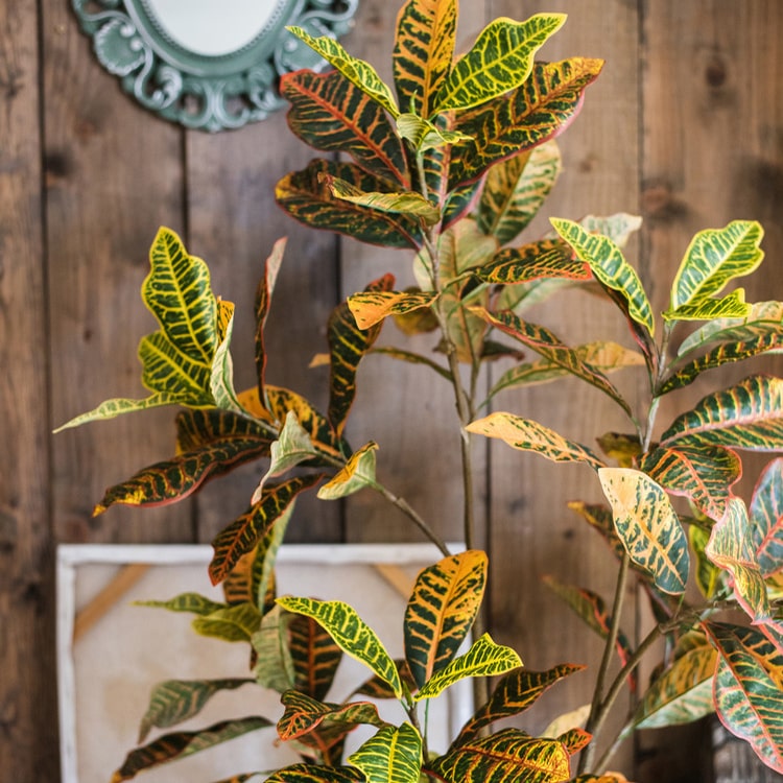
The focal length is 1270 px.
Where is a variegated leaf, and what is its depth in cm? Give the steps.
Pixel: (350, 354)
Endpoints: (343, 452), (373, 281)
Apparent size = sqrt((373 - 343)^2 + (452 - 281)^2) = 174 px
Actual size: about 15.0 cm
Depth = focal length * actual size / apparent size = 1270 * 15.0 / 174 = 109.5 cm
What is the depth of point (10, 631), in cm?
140.6
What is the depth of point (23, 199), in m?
1.371
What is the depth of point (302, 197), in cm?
110.3
